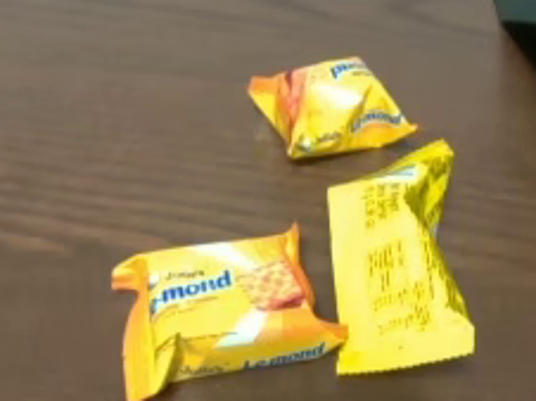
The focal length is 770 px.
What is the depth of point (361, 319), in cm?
28.7
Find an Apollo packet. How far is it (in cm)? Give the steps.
Pixel: (221, 316)
Edge pixels: (125, 332), (309, 285)
Size in pixels = sqrt((309 - 125)**2 + (332 - 285)**2) = 190 px
True size ~ 6.9 cm
Distance = focal length * true size / size in pixels = 770 * 6.9 / 190 = 28.0 cm
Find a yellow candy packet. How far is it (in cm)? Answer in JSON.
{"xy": [404, 316], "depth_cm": 27.9}
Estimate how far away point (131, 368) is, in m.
0.276
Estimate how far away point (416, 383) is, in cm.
28.8
